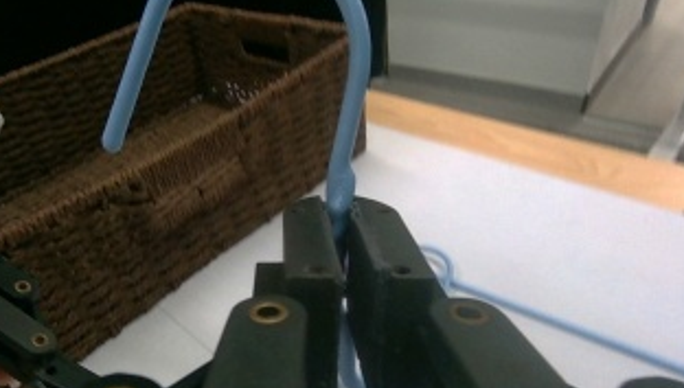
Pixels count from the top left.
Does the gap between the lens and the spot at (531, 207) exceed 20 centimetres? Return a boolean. True
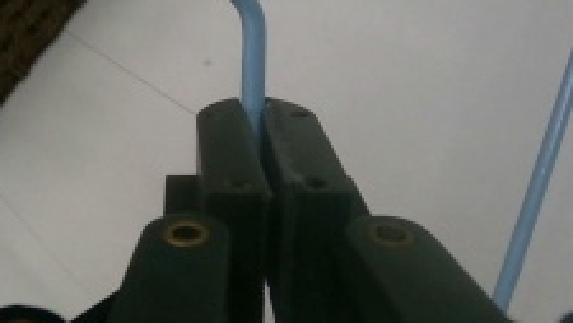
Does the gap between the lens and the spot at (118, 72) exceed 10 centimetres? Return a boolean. True
